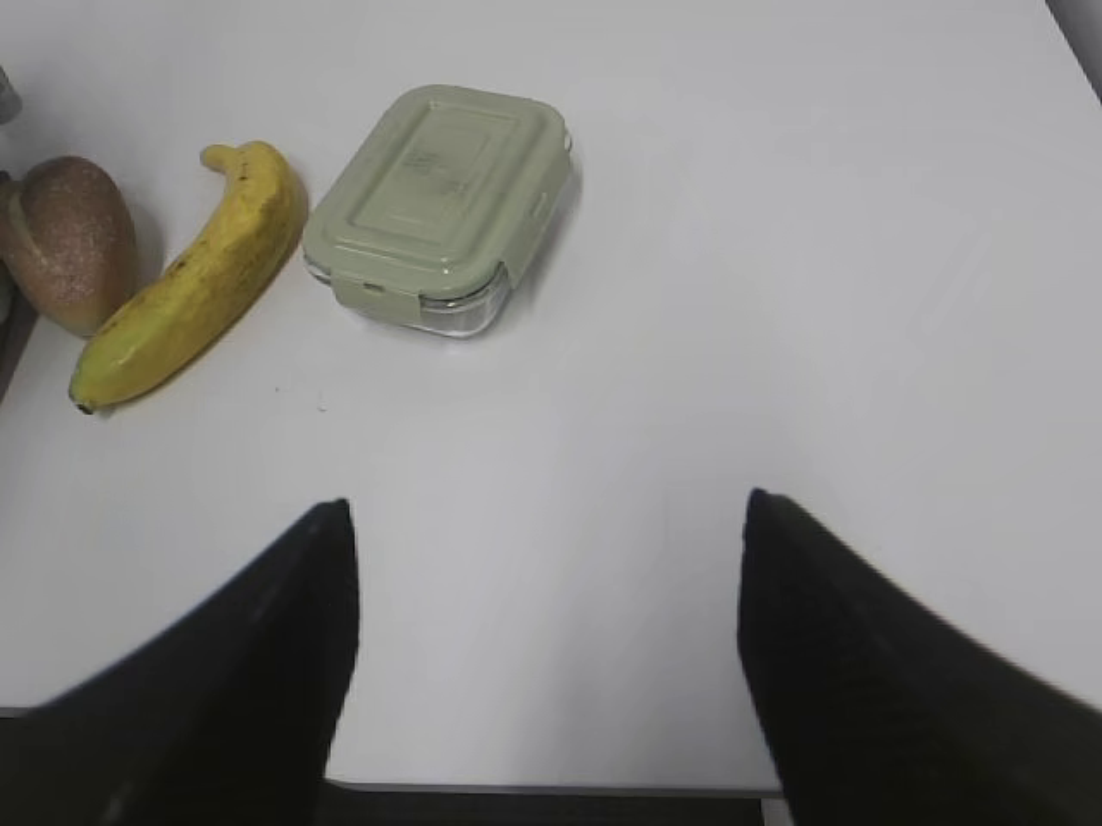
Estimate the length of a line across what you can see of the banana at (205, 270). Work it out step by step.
Actual span ≈ 14.6 cm
Endpoints: (127, 399), (277, 152)
Span in pixels = sqrt((277 - 127)^2 + (399 - 152)^2) = 289 px
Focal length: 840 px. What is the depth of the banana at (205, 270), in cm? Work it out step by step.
Distance = focal length * actual span / span in pixels = 840 * 14.6 / 289 = 42.4 cm
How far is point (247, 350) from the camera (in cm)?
42.8
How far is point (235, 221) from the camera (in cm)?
40.9
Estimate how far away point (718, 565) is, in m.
0.347
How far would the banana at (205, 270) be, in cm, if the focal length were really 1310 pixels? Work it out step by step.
Distance = focal length * actual span / span in pixels = 1310 * 14.6 / 289 = 66.2 cm
